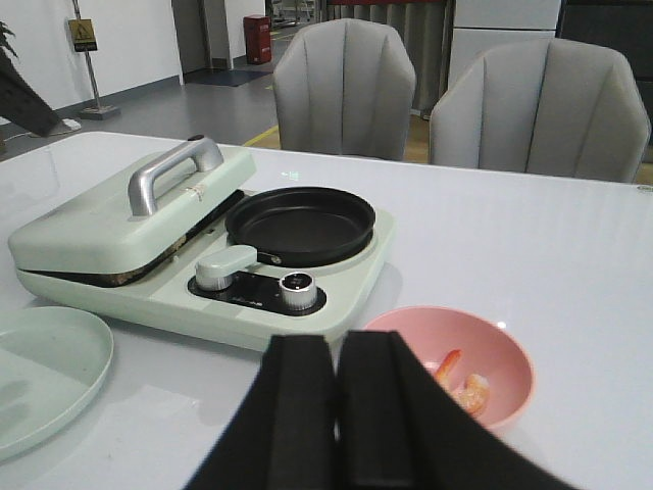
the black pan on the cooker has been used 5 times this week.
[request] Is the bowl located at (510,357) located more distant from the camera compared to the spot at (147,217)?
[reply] no
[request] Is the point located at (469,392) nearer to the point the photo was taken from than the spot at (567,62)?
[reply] yes
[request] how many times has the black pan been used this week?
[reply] 5 times
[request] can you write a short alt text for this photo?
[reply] a robot gripper reaches over a white table set with a pale green cooker, a black pan and some dishes.
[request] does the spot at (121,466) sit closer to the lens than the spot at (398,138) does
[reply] yes
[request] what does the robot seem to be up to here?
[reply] some kind of pretend cooking or food handling
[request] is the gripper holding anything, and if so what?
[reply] nothing that can be seen clearly
